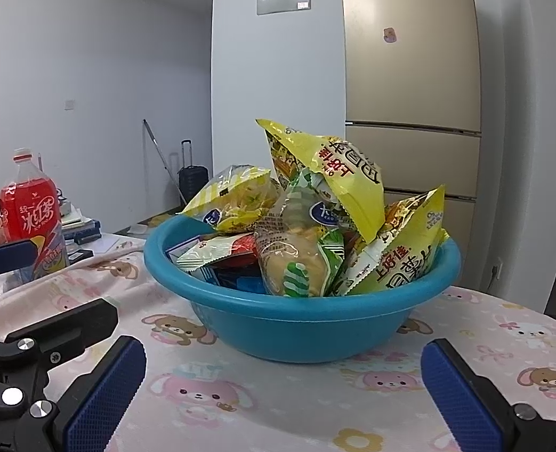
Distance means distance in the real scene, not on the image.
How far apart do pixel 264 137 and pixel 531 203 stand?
1.419 m

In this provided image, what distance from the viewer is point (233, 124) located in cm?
189.5

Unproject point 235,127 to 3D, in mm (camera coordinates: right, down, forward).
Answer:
(-252, -589, 1899)

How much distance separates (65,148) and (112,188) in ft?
2.038

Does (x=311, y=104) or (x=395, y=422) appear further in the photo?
(x=311, y=104)

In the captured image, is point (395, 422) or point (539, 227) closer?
point (395, 422)

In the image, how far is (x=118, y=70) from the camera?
2.466 meters

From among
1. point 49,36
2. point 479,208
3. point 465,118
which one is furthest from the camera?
point 49,36

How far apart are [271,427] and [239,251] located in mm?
143

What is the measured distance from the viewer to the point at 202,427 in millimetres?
209

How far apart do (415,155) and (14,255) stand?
118.6 centimetres

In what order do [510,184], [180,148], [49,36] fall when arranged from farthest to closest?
[180,148]
[49,36]
[510,184]

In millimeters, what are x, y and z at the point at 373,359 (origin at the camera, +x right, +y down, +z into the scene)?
(92, 128, 288)

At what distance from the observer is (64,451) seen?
0.049 m

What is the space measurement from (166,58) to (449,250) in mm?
3456

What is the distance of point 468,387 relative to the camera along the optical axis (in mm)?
67

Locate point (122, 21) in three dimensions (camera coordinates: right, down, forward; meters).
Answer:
(-1.425, -1.911, 2.347)

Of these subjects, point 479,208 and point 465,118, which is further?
point 479,208

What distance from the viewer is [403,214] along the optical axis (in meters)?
0.248

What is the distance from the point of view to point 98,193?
100.29 inches

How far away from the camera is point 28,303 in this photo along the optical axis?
0.319 meters

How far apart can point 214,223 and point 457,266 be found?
0.765ft

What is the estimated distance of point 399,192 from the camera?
1164 millimetres
